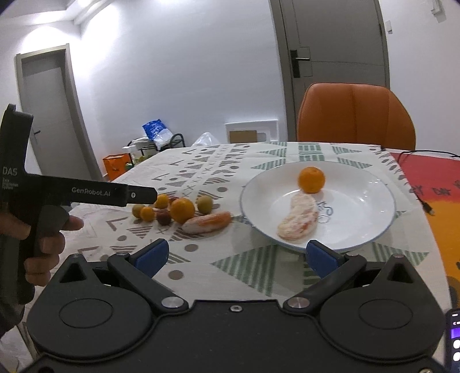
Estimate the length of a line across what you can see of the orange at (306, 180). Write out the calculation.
True span ≈ 4.3 cm
Edges: (297, 180), (325, 180)
Span in pixels = 325 - 297 = 28 px
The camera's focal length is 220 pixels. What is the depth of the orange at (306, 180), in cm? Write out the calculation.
Depth = focal length × true span / span in pixels = 220 × 4.3 / 28 = 33.8 cm
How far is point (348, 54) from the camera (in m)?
1.227
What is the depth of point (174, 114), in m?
1.947
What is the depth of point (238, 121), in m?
1.799
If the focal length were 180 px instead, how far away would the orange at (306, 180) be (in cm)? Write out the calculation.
Depth = focal length × true span / span in pixels = 180 × 4.3 / 28 = 27.6 cm
